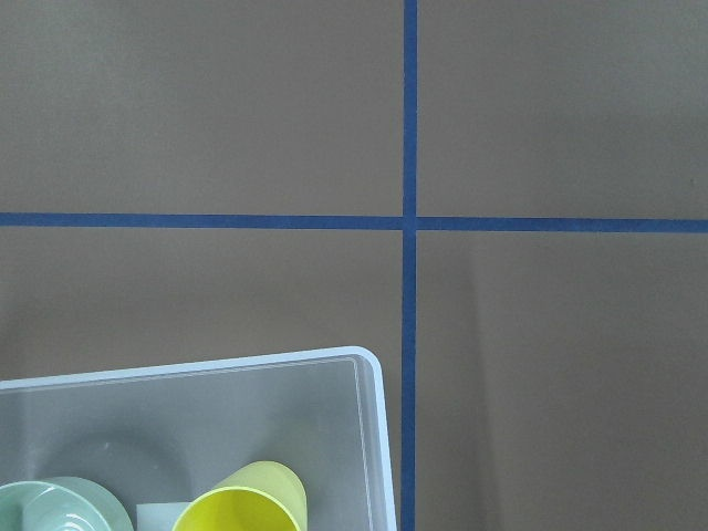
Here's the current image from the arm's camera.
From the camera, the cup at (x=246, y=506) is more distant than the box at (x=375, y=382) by 3 inches.
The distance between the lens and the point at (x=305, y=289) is 15 inches.
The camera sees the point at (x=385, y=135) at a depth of 15 inches.
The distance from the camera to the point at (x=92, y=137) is 15 inches.
